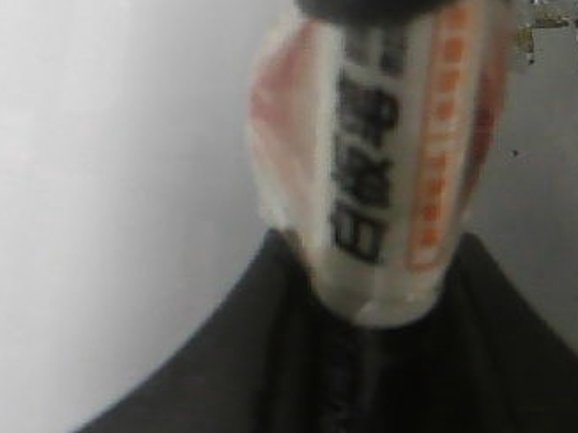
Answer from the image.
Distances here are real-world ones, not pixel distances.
Prompt: What's the distance between pixel 273,264 and pixel 340,379?
Response: 1.7 cm

Prompt: What's the distance between pixel 486,285 and pixel 329,186?
Response: 2.4 cm

Prompt: What's the distance between pixel 384,311 and pixel 455,69?
Response: 3.2 cm

Prompt: What depth does the camera see pixel 384,311 at?
Response: 10.3 cm

